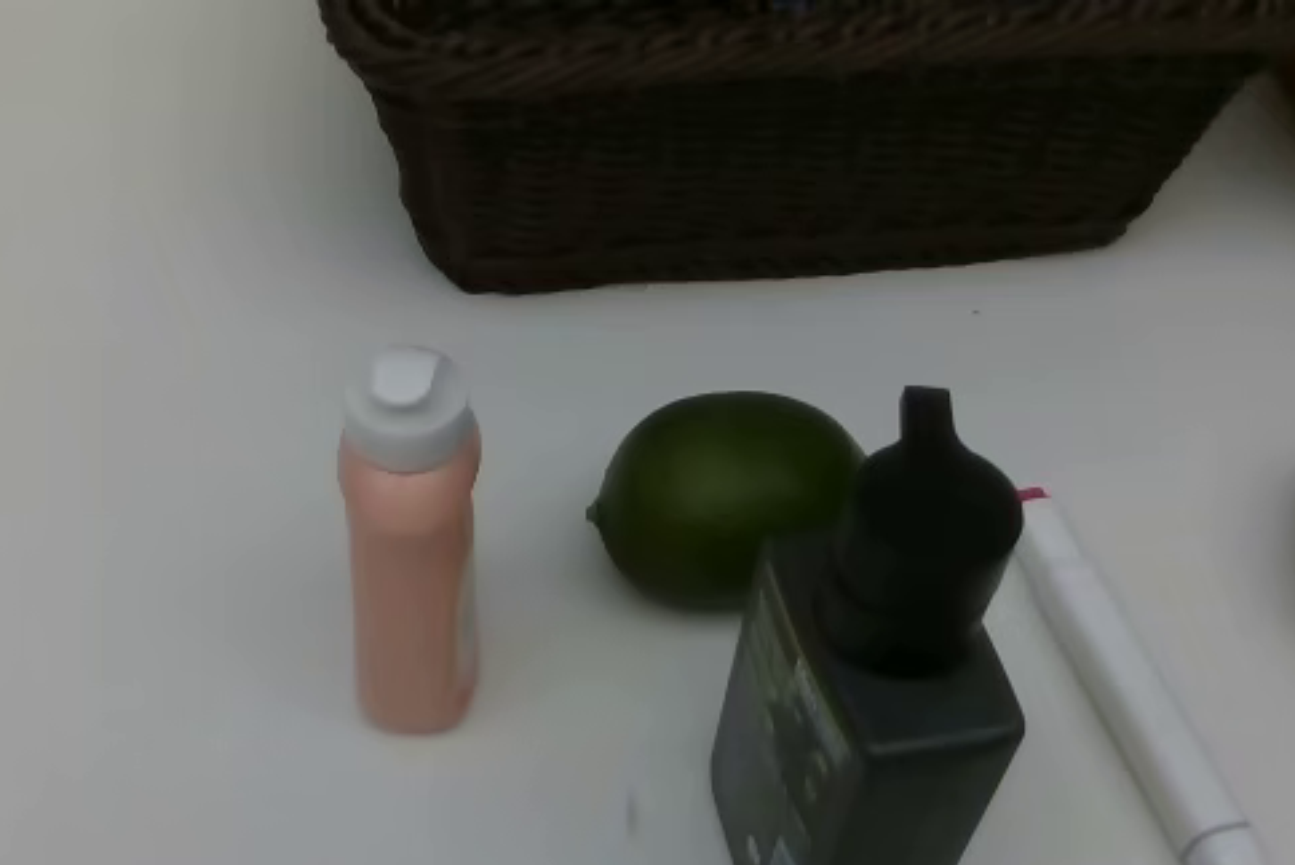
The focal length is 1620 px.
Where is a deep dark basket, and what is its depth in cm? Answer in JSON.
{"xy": [795, 191], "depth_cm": 51.0}
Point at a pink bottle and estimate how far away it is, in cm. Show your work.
Pixel: (416, 577)
Edge pixels: (351, 542), (472, 542)
Size in the image = 472 - 351 = 121 px
True size ≈ 2.8 cm
Depth = focal length · true size / size in the image = 1620 · 2.8 / 121 = 37.5 cm
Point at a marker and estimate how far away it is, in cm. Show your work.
Pixel: (1159, 727)
Edge pixels: (1121, 759), (1186, 722)
Size in the image = √((1186 - 1121)² + (759 - 722)²) = 75 px
True size ≈ 1.9 cm
Depth = focal length · true size / size in the image = 1620 · 1.9 / 75 = 41.0 cm
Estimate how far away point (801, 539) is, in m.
0.344
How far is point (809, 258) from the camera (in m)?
0.539
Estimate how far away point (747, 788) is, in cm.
38.8
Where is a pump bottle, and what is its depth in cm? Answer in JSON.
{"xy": [868, 727], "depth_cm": 30.9}
